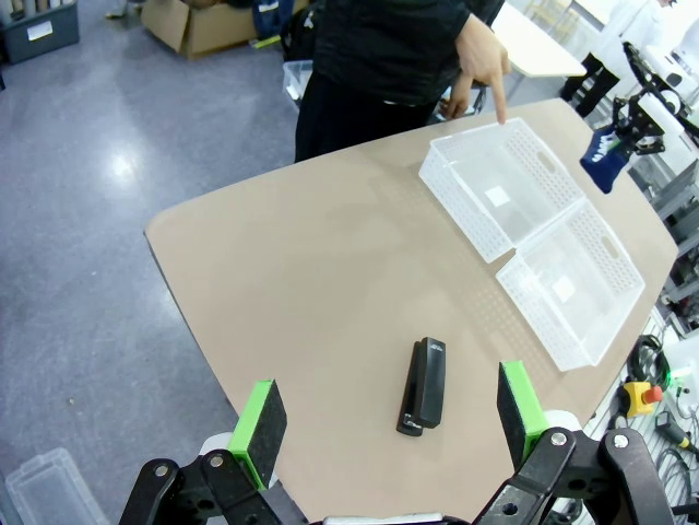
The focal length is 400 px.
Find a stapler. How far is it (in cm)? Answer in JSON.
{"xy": [423, 385], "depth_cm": 43.4}
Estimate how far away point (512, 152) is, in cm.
76.6
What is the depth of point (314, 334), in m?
0.47
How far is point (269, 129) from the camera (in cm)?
180.5
